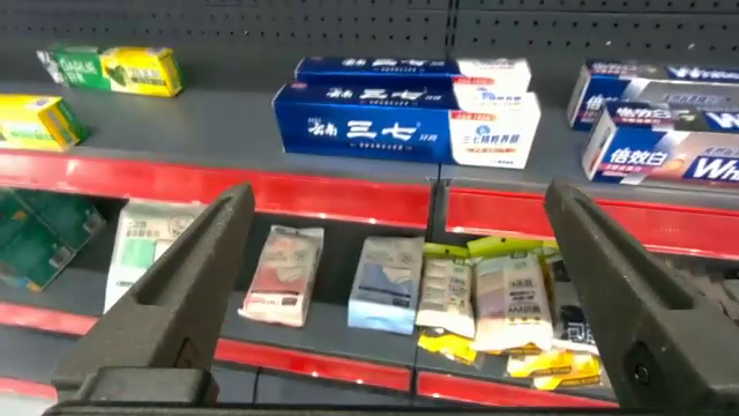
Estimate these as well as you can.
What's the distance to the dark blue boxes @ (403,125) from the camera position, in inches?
12.7 inches
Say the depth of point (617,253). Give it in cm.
9.3 centimeters
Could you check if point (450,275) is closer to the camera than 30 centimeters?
no
